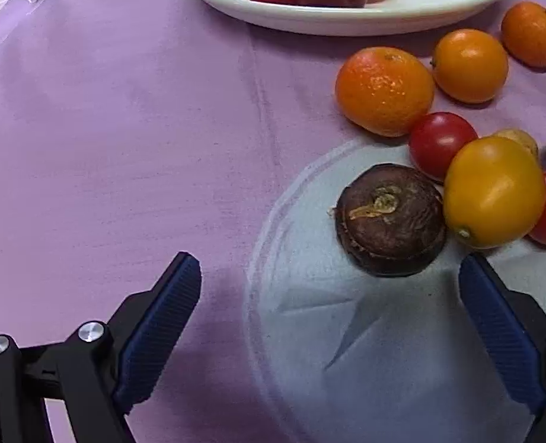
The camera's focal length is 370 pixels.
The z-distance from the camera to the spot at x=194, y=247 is 5.9 inches.
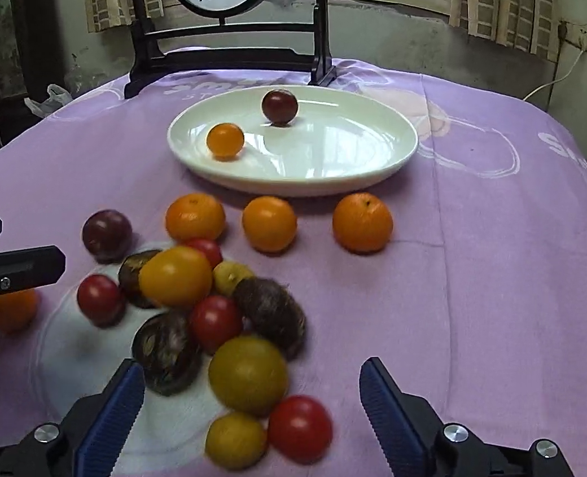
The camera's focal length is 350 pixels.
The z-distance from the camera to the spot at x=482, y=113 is 17.8 inches.
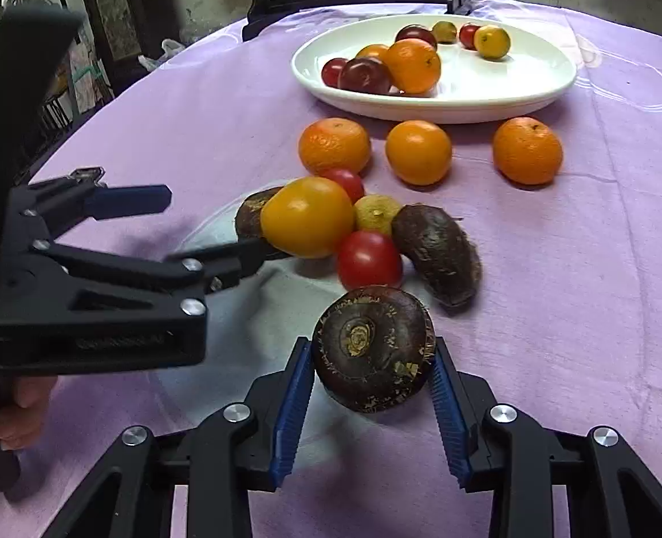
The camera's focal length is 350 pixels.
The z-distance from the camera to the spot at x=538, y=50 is 10.0 inches.
